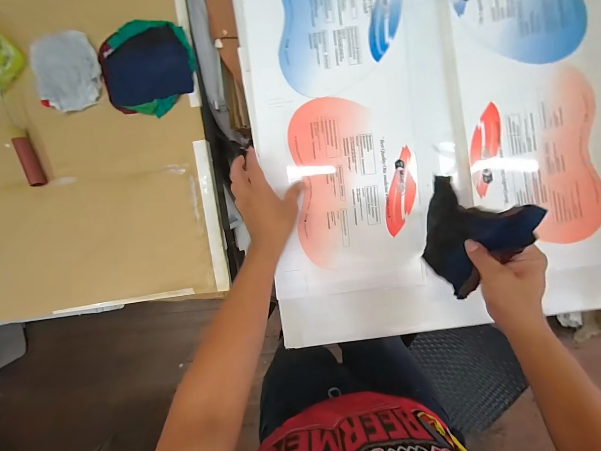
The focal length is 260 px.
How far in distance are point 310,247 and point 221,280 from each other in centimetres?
20.3

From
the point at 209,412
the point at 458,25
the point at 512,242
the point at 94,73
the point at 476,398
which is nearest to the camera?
the point at 209,412

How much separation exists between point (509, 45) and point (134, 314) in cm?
187.1

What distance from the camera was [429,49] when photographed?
0.45m

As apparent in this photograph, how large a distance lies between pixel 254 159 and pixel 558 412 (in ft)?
1.60

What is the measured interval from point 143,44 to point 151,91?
9.4 cm

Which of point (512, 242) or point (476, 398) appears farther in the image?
point (476, 398)

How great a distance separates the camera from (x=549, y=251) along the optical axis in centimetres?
45.7

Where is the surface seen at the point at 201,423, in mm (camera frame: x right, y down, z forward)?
(-96, 192, 251)

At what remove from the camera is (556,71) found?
0.44 m

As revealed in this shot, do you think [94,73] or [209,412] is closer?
[209,412]

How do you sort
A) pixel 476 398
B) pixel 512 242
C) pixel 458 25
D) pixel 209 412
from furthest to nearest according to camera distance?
pixel 476 398 → pixel 458 25 → pixel 512 242 → pixel 209 412

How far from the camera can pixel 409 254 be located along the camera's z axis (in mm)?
469

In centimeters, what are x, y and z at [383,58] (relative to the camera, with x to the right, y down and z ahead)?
(14.7, -29.5, 45.8)

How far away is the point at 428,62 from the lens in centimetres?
45.5

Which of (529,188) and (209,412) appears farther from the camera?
(529,188)

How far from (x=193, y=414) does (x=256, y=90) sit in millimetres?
479

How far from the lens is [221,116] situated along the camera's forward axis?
574 mm

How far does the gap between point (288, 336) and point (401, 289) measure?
0.23m

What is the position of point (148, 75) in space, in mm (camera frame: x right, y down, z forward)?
(-308, -305, 526)

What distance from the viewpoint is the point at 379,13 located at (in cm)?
45.5

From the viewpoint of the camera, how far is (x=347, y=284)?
1.575ft

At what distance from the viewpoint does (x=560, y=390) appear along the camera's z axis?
28.2cm
